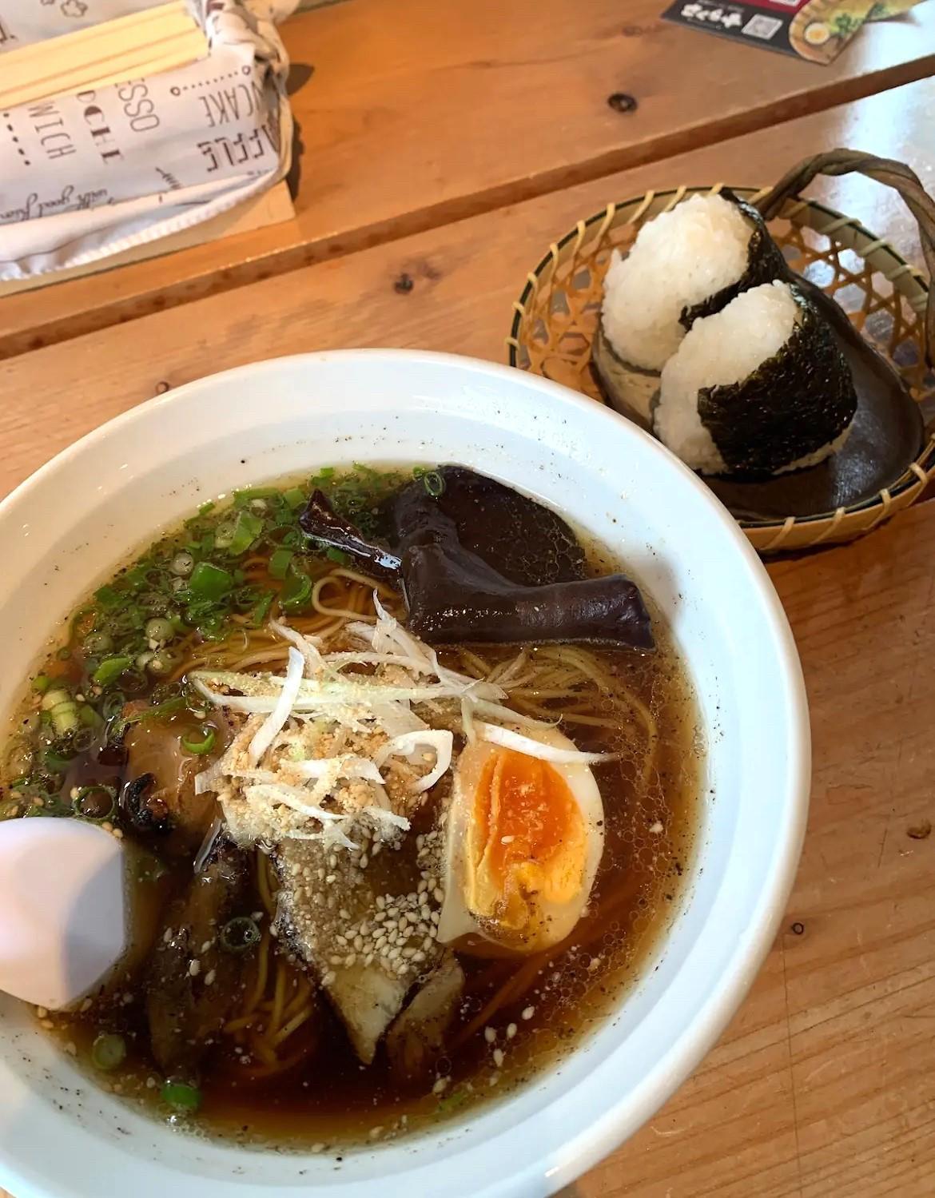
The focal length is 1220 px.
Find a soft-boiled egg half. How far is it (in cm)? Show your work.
Position in the image: (519, 846)
Edge pixels: (498, 953), (541, 729)
Size in pixels = sqrt((541 - 498)^2 + (953 - 729)^2) = 228 px
Real size: about 5.4 cm
Depth = focal length * real size / size in pixels = 1220 * 5.4 / 228 = 28.9 cm
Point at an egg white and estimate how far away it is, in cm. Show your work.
Position in the image: (458, 857)
Edge pixels: (486, 955), (548, 730)
Size in pixels = sqrt((548 - 486)^2 + (955 - 730)^2) = 233 px
Real size: about 5.6 cm
Depth = focal length * real size / size in pixels = 1220 * 5.6 / 233 = 29.3 cm
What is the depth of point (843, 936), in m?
0.286
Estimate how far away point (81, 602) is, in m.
0.323
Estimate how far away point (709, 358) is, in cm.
33.9
